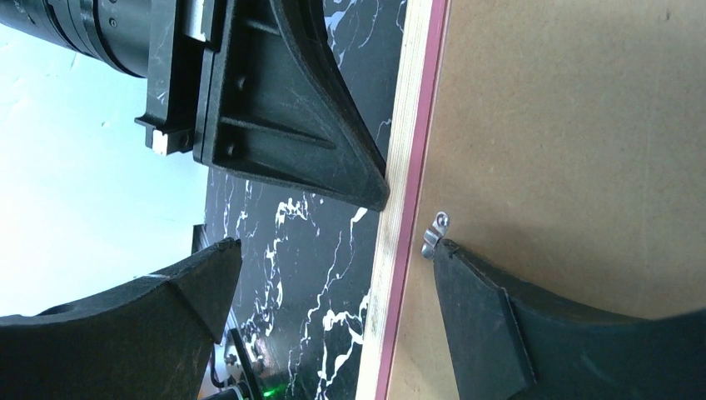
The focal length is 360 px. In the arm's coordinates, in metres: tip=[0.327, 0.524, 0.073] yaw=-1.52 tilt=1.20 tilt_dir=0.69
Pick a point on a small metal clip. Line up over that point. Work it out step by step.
Small metal clip: at (432, 232)
Spot straight below the gripper: (394, 240)
Offset right in the picture ≈ 0.016 m
Offset up in the picture ≈ 0.005 m
Picture right, in the arm's axes = (cos(yaw), sin(yaw)) = (cos(-1.52), sin(-1.52)) = (0.051, -0.999)
Picture up, in the arm's axes = (-sin(yaw), cos(yaw)) = (0.999, 0.051)
Move = offset right × picture right + offset up × picture up = 0.016 × (0.051, -0.999) + 0.005 × (0.999, 0.051) = (0.006, -0.016) m
Goal = tip + move = (0.327, 0.524) + (0.006, -0.016) = (0.333, 0.508) m
Distance to move = √(0.006² + (-0.016)²) = 0.017 m
Already lined up (within 0.02 m)? 0.017 < 0.02, so yes
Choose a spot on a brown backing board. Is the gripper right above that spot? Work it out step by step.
Brown backing board: at (564, 167)
Spot straight below the gripper: (394, 240)
Offset right in the picture ≈ 0.072 m
Offset up in the picture ≈ 0.030 m
Picture right, in the arm's axes = (cos(yaw), sin(yaw)) = (cos(-1.52), sin(-1.52)) = (0.051, -0.999)
Picture up, in the arm's axes = (-sin(yaw), cos(yaw)) = (0.999, 0.051)
Move = offset right × picture right + offset up × picture up = 0.072 × (0.051, -0.999) + 0.030 × (0.999, 0.051) = (0.034, -0.070) m
Goal = tip + move = (0.327, 0.524) + (0.034, -0.070) = (0.361, 0.454) m
Distance to move = √(0.034² + (-0.070)²) = 0.078 m
Lined up (within 0.02 m)? 0.078 ≥ 0.02, so no
